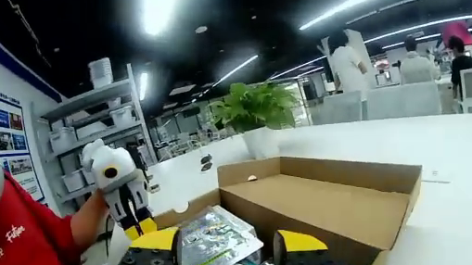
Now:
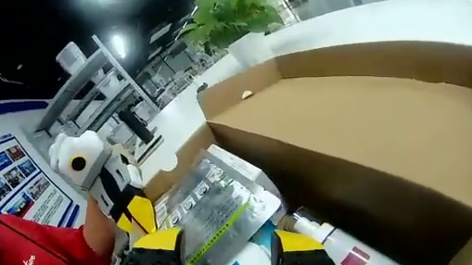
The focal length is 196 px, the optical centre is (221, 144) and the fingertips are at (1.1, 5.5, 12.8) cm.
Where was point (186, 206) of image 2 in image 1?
[190, 239]
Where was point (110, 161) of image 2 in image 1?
[134, 182]
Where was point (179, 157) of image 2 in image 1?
[190, 206]
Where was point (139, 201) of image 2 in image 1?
[150, 223]
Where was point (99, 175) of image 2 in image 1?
[119, 188]
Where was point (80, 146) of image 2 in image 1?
[117, 160]
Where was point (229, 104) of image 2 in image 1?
[238, 181]
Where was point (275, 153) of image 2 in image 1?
[264, 218]
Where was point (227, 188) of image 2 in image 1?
[225, 233]
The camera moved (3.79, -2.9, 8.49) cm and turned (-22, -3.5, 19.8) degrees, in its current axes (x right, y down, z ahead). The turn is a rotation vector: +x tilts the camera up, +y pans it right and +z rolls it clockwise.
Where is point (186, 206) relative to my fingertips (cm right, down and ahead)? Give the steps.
In image 1: (190, 239)
Lens distortion: too large to triangulate
Depth by eye ~ 18.9 cm
Right of the camera ~ -3.5 cm
Down from the camera ~ 6.3 cm
Offset = (right, down, depth) - fingertips = (-3.5, 6.3, 18.9) - (1.1, 5.5, 12.8) = (-4.6, 0.8, 6.1) cm
Between the fingers? no
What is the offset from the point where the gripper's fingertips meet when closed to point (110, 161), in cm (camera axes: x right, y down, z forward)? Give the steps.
In image 1: (134, 182)
Lens distortion: too large to triangulate
Depth by eye ~ 23.6 cm
Right of the camera ~ -15.1 cm
Down from the camera ~ 2.3 cm
Offset = (right, down, depth) - fingertips = (-15.1, 2.3, 23.6) - (1.1, 5.5, 12.8) = (-16.2, -3.2, 10.8) cm
Between the fingers? no
